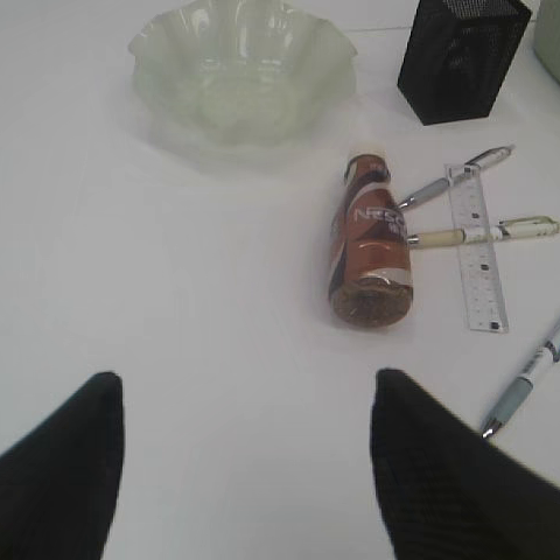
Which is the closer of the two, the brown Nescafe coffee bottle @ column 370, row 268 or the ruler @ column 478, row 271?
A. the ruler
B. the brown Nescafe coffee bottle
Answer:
B. the brown Nescafe coffee bottle
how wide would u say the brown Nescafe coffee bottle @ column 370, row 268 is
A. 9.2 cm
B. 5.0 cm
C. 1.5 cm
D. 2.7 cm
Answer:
B. 5.0 cm
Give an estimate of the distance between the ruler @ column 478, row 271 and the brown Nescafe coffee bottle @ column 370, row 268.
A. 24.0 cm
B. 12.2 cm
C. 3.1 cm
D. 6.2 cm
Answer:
B. 12.2 cm
